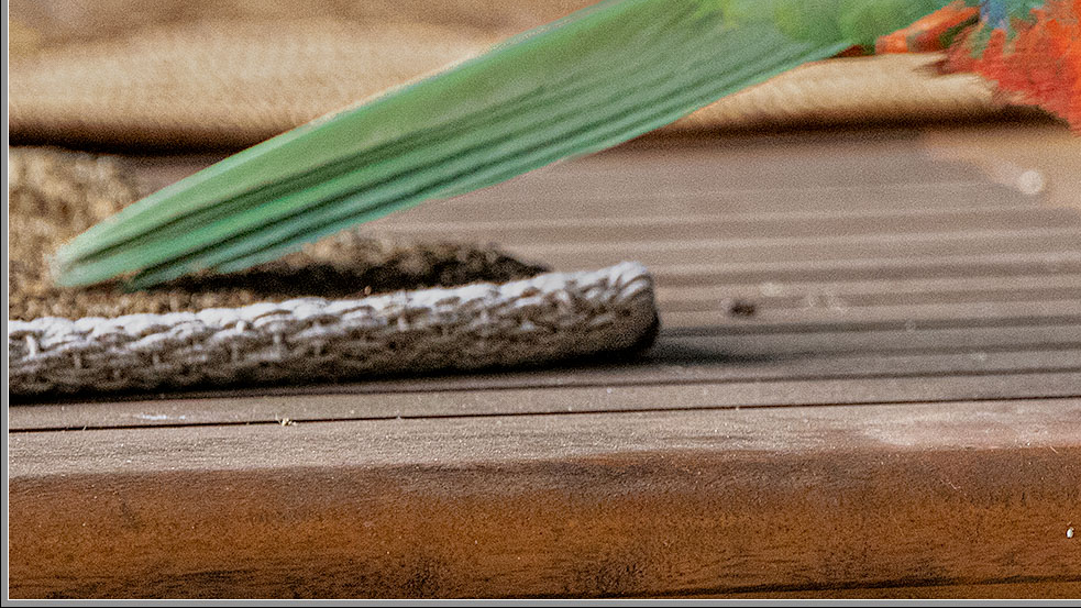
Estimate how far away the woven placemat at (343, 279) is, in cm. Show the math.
Edges: (8, 271), (651, 271)
Physical size ~ 11.6 cm
Apparent size = 651 - 8 = 643 px
Focal length ~ 17050 px
Distance = focal length * physical size / apparent size = 17050 * 11.6 / 643 = 307.6 cm
